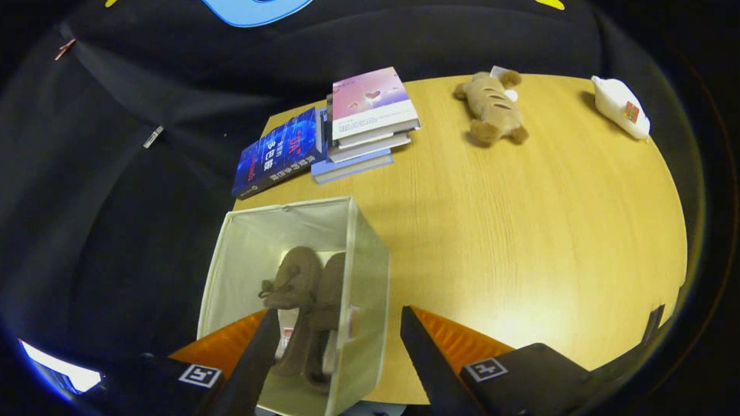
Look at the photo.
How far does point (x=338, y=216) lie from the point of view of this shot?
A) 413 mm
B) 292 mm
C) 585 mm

B)

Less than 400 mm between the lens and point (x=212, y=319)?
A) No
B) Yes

B)

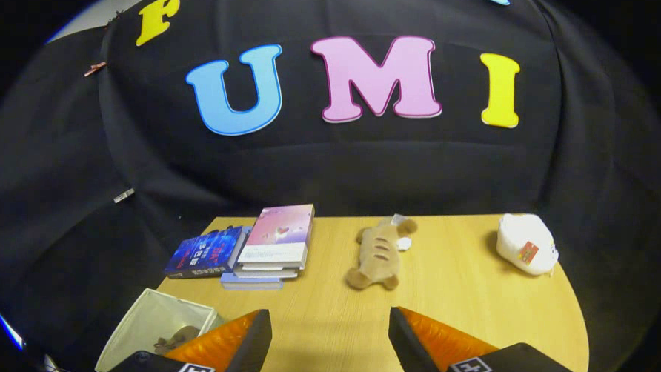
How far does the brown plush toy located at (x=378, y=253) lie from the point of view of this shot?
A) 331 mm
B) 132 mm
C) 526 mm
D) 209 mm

C)

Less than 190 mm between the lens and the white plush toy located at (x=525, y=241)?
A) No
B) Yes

A)

